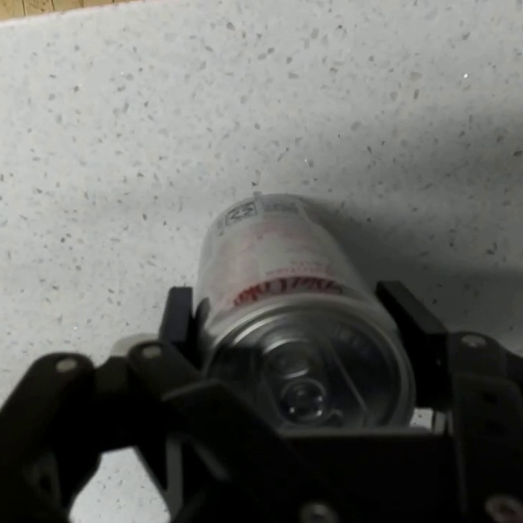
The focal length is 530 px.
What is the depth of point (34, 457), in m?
0.090
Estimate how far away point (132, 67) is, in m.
0.210
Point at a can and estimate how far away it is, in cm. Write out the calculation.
Location: (300, 343)
Edges: (196, 314), (382, 307)
Size in pixels = sqrt((382 - 196)**2 + (314 - 307)**2) = 186 px
Real size ~ 4.9 cm
Distance = focal length * real size / size in pixels = 530 * 4.9 / 186 = 14.0 cm
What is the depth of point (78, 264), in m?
0.238
